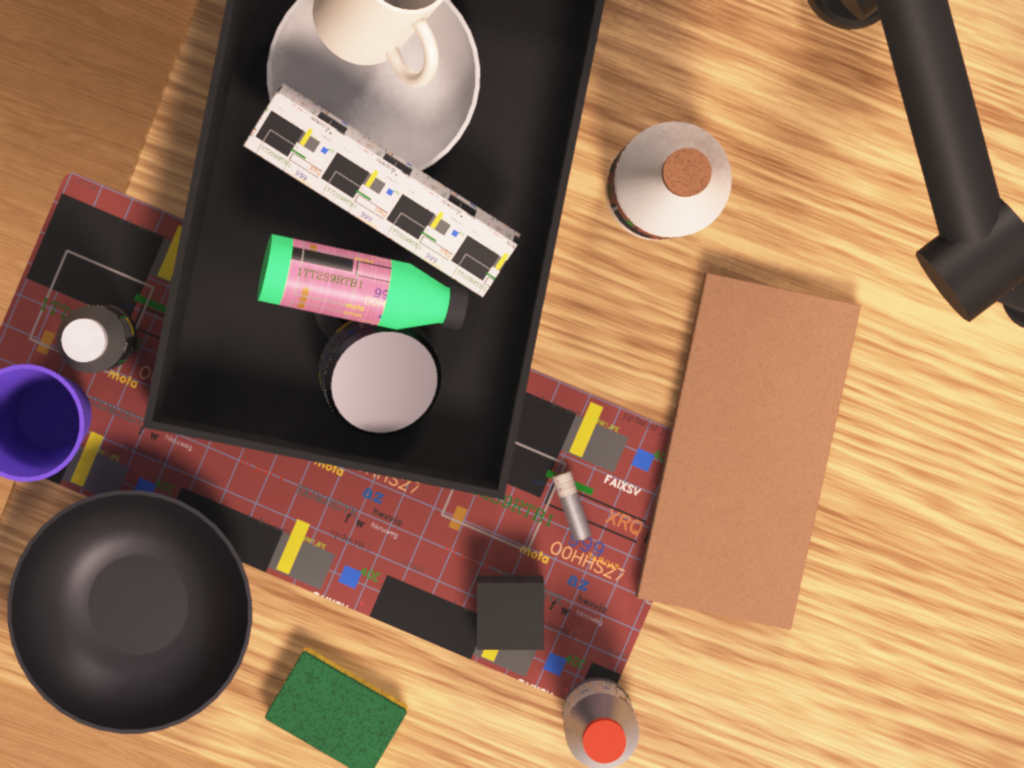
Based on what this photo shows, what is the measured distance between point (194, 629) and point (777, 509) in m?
0.436

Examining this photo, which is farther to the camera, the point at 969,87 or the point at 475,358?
the point at 475,358

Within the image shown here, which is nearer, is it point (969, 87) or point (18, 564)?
point (969, 87)

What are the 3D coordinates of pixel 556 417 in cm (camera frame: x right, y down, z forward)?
(3.3, 2.5, 191.9)

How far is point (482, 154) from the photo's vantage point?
1.907 meters

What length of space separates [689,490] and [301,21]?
1.444ft

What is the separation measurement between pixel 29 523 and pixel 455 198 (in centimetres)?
39.8

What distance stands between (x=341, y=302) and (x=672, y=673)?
37.6 cm

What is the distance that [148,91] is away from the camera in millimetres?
2755

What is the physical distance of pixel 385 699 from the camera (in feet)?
6.233

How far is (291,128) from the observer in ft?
5.980

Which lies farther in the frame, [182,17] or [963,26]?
[182,17]

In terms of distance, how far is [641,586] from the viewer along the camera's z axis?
1.902 m

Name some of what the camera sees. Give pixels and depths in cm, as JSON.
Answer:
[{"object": "bowl", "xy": [129, 612], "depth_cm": 191.8}, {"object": "battery", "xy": [572, 505], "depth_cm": 190.7}]

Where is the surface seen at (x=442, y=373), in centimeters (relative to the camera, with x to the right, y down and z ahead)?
(-5.1, -0.8, 191.4)

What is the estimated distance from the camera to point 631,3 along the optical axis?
75.08 inches

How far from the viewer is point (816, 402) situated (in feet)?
6.225

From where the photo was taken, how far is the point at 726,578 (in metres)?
1.902
